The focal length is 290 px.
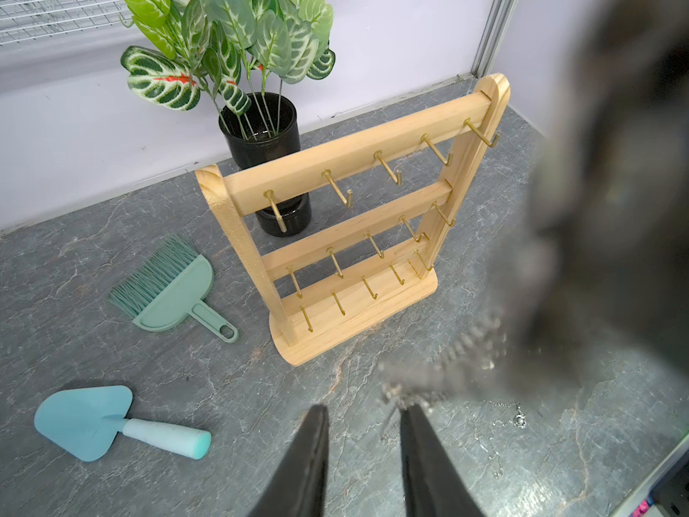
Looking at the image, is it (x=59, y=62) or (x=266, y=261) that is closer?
(x=266, y=261)

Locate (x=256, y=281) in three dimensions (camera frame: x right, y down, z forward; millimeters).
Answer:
(-70, 17, 238)

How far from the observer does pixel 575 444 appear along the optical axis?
339 millimetres

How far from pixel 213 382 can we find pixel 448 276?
0.359 metres

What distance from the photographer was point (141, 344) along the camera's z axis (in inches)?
16.10

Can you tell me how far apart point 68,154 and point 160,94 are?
33.5 cm

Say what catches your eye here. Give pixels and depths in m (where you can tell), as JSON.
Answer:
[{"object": "wooden stand", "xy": [344, 160], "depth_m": 0.196}, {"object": "trowel", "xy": [86, 420], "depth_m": 0.358}, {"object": "necklace", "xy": [520, 421]}, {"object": "gold hooks", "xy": [335, 185]}, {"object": "brush", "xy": [175, 290], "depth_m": 0.437}, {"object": "potted plant", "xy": [259, 130], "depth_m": 0.394}]

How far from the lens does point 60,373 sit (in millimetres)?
393

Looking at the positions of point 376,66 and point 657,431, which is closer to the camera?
point 657,431

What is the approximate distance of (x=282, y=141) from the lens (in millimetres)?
344

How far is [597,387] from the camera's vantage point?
36.9 cm

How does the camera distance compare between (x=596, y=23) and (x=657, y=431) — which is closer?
(x=596, y=23)

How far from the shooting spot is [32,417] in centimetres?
37.1

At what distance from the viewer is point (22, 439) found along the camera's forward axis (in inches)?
14.16

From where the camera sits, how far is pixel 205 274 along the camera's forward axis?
449mm

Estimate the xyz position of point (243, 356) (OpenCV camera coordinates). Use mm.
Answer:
(-134, 123, 399)

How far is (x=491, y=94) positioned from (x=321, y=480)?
25.0 centimetres

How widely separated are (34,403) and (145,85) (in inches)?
15.23
